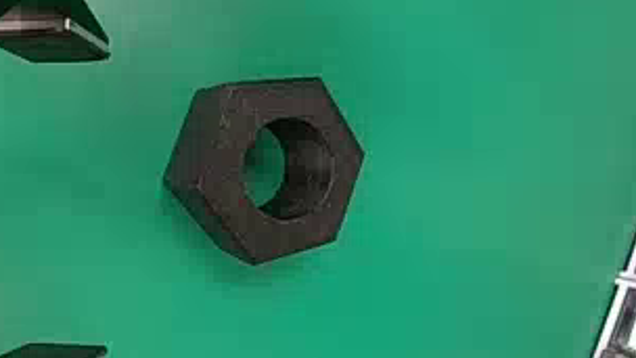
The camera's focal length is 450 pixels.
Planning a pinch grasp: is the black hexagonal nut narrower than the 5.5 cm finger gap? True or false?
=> false
